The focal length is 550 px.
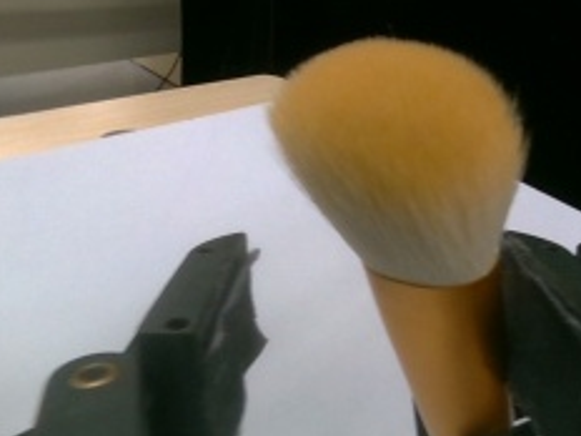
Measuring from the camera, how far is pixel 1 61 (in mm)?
1475

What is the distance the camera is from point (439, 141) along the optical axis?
0.066m

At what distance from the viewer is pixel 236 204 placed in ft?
1.282

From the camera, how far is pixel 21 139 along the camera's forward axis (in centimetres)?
45.1

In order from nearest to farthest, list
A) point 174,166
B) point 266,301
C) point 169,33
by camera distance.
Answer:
1. point 266,301
2. point 174,166
3. point 169,33

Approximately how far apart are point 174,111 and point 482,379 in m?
0.491

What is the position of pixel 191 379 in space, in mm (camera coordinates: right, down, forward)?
(-13, 22, 73)

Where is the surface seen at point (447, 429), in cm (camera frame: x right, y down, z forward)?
(2.9, 3.9, 9.7)

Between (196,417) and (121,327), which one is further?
(121,327)

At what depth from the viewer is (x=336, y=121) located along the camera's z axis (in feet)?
0.227

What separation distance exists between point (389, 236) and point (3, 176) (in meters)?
0.361

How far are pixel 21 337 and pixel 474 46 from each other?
3.257 feet

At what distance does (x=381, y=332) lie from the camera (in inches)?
12.06

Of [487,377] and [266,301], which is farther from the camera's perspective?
[266,301]

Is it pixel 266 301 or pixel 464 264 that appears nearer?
pixel 464 264

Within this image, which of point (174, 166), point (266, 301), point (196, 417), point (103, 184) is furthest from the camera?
point (174, 166)

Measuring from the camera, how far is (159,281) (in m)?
0.311

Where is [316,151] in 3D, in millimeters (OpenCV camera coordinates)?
(4, -9, 71)

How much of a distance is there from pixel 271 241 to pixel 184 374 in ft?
0.943

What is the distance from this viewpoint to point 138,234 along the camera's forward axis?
0.344 metres

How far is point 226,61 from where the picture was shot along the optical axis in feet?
4.829

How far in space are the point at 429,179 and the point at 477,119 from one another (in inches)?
0.40

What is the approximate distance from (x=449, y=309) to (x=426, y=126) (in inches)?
1.25
